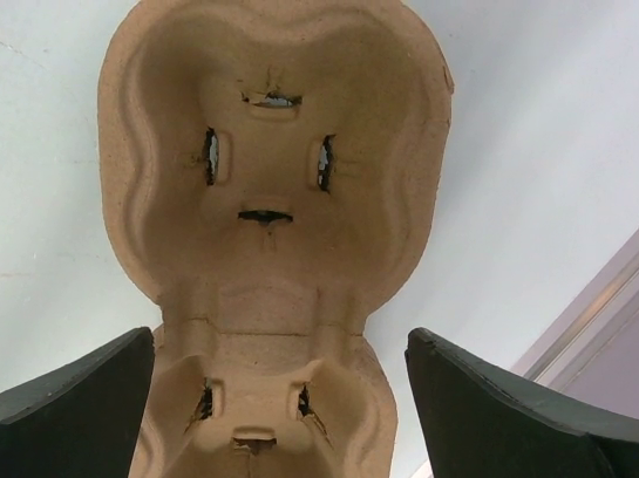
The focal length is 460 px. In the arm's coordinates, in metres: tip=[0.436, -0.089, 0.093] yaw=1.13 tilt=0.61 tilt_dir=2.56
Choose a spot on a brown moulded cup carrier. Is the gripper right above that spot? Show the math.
Brown moulded cup carrier: at (277, 154)
Where the gripper would land: (276, 329)
Offset right in the image ≈ 0.004 m
Offset up in the image ≈ 0.057 m
Image right, in the arm's axes = (cos(yaw), sin(yaw)) = (cos(1.13), sin(1.13)) = (0.427, 0.904)
Image up, in the arm's axes = (-sin(yaw), cos(yaw)) = (-0.904, 0.427)
Move = offset right · image right + offset up · image up = 0.004 · (0.427, 0.904) + 0.057 · (-0.904, 0.427) = (-0.050, 0.028) m
Target = tip + move = (0.436, -0.089) + (-0.050, 0.028) = (0.386, -0.061) m
Distance to move = √((-0.050)² + 0.028²) = 0.057 m
Lined up (within 0.02 m)? 0.057 ≥ 0.02, so no
